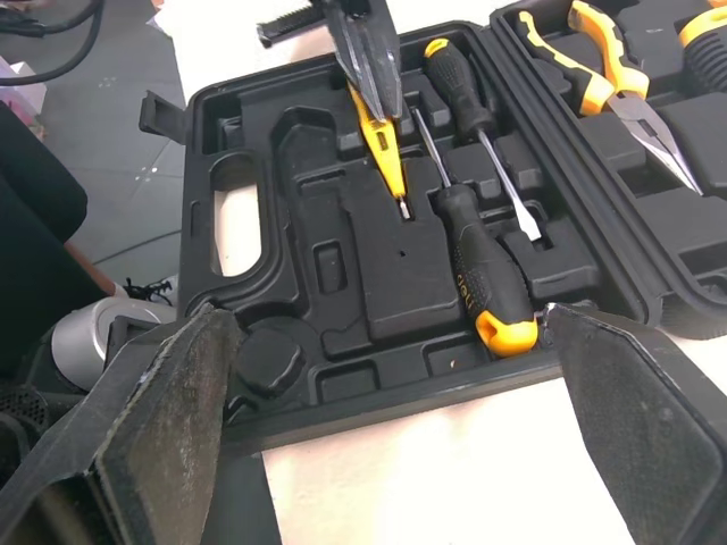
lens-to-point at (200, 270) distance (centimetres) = 20.7
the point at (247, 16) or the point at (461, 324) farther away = point at (247, 16)
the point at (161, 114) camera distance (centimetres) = 26.0
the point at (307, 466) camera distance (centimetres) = 17.7
